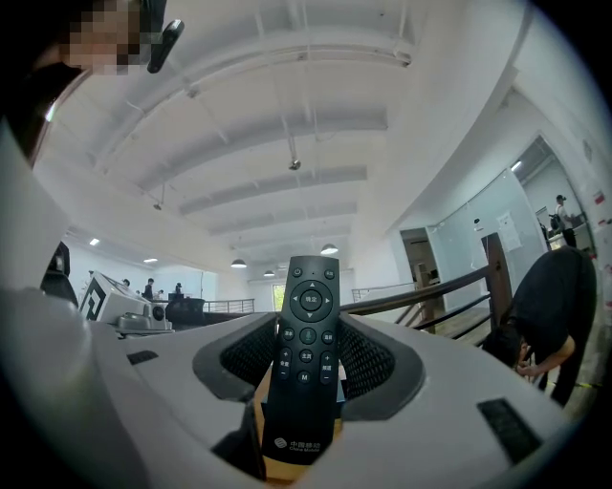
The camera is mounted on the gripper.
(1) 10 m — is the surface at (280, 251) closer than that to the camera? Yes or no?
Solution: Yes.
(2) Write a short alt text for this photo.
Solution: A fisheye view of a remote control held upright in front of a gripper in a bright, white-ceilinged room with people in the background.
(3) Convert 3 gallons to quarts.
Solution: 12 quarts
(4) I want to know how far the remote control near (306, 335) is from the camera.
Solution: 0.10 m.
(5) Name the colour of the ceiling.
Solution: The ceiling is white.
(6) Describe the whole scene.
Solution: A wide fisheye view shows a dark remote control standing upright between pale, smooth gripper parts with dark textured pads. Behind it is a bright indoor space with a white beamed ceiling, hanging lamps and a railing. A person in dark clothes bends over on the right, and a few other people are visible farther away.
